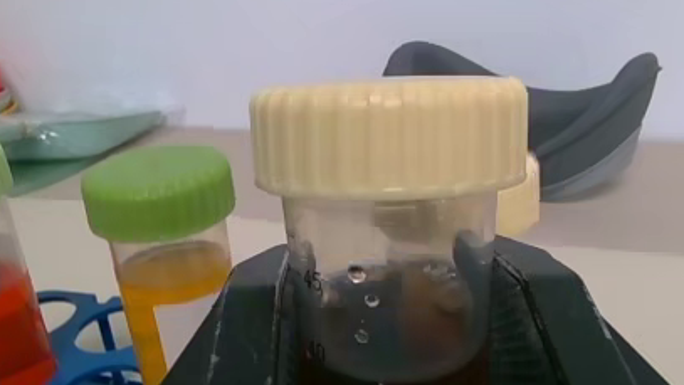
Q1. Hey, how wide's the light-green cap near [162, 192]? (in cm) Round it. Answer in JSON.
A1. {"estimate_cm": 3}

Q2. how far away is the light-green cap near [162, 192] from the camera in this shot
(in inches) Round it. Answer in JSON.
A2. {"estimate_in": 5}

